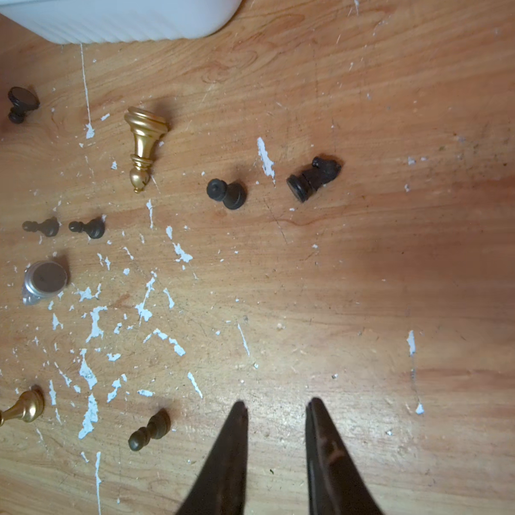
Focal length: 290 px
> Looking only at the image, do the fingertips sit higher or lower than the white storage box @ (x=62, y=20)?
lower
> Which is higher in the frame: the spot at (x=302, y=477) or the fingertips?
the fingertips
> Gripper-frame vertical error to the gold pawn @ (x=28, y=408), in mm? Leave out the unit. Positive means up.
-141
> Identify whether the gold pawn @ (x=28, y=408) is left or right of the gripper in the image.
left
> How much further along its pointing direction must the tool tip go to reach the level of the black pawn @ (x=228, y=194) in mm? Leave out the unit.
122
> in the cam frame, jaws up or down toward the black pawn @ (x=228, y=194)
up
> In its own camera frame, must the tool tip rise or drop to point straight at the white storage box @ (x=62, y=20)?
up
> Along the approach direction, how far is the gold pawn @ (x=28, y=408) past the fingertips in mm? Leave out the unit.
105
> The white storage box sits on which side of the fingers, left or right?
left
